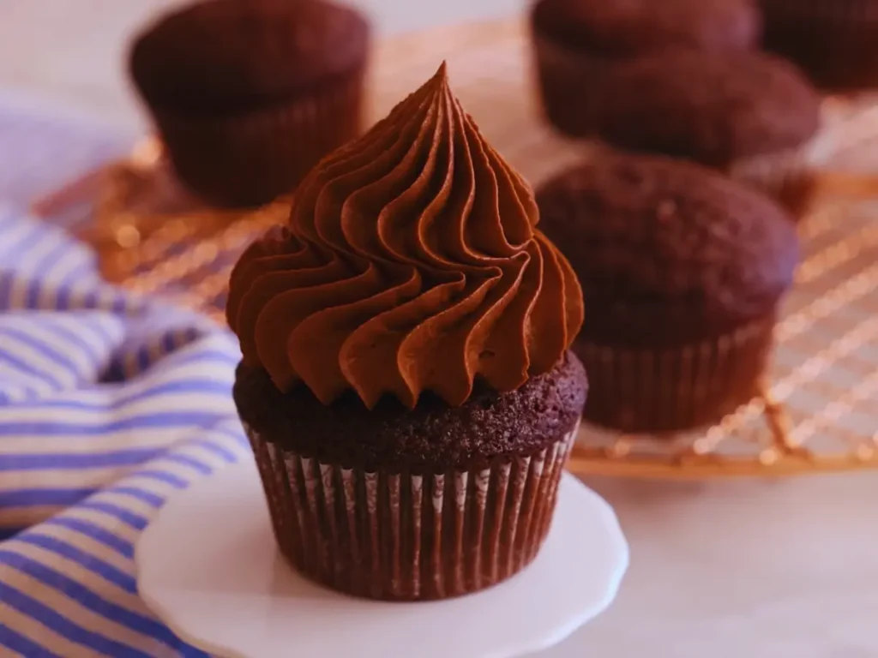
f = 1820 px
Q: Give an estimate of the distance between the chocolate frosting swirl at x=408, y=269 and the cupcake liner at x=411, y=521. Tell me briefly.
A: Best guess: 52 millimetres.
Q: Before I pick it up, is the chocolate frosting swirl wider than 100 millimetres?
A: No.
